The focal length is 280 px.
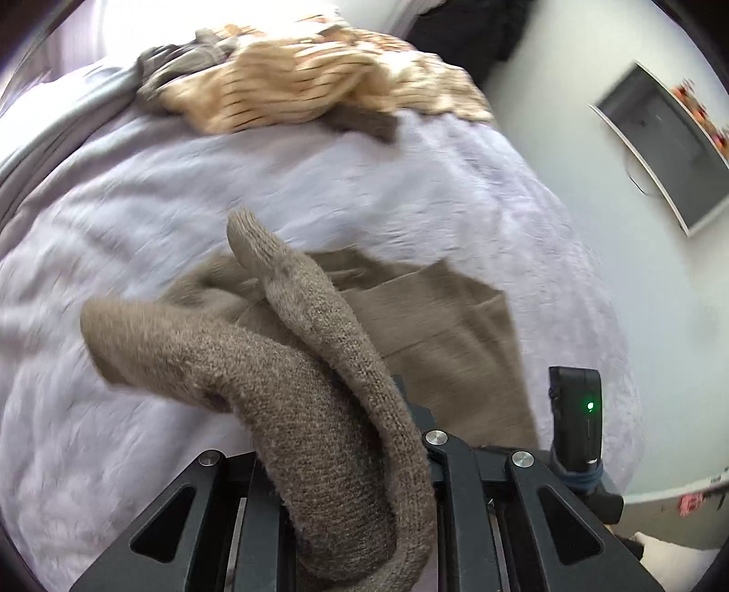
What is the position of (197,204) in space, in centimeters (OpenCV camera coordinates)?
(-18.4, -11.4, 25.0)

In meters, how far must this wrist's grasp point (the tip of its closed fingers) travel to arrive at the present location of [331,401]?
0.058

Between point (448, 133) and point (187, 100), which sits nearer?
point (187, 100)

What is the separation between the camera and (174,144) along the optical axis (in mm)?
264

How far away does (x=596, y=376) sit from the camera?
12.2 cm

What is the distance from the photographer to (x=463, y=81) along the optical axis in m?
0.650

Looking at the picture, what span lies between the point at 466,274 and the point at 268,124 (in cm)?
35.9

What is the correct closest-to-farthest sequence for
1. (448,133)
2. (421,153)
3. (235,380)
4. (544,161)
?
(235,380) < (421,153) < (448,133) < (544,161)

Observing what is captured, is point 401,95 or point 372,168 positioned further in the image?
point 401,95

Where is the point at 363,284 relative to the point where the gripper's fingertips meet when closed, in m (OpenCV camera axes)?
(-0.003, -0.060, 0.148)

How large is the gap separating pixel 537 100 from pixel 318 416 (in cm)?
177.0

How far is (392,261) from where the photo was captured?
30.4 cm

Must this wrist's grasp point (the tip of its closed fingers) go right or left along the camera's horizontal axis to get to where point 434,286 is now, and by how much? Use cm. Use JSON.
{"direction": "right", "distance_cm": 7.3}

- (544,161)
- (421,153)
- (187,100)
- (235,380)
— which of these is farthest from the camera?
(544,161)

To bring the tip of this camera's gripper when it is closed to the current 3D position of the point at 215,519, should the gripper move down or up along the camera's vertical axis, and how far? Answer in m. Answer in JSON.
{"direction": "down", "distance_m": 0.020}

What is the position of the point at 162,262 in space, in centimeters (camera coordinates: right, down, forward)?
(-19.7, -4.6, 21.7)

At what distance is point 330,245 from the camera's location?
273 mm

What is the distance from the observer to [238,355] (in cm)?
7.0

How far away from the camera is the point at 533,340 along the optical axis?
0.351 metres

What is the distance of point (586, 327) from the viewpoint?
0.400m

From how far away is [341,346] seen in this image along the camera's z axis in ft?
0.253

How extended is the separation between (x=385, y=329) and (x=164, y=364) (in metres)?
0.210

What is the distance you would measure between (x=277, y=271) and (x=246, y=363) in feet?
0.120

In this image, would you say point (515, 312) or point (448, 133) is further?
point (448, 133)

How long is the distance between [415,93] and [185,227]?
1.777 ft

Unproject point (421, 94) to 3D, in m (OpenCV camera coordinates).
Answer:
(0.123, -0.488, 0.489)

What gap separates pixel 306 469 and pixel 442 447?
0.041m
